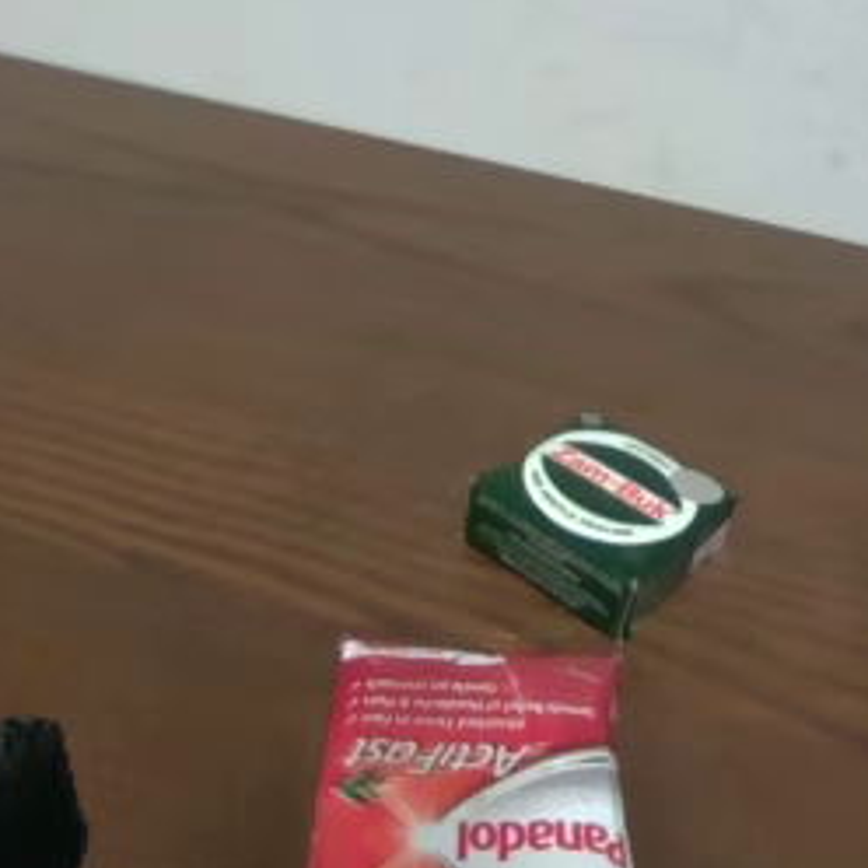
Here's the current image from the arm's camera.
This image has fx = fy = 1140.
true width of the small green box seen at column 600, row 519: 6.1 centimeters.
viewer distance to the small green box seen at column 600, row 519: 34.3 centimeters.
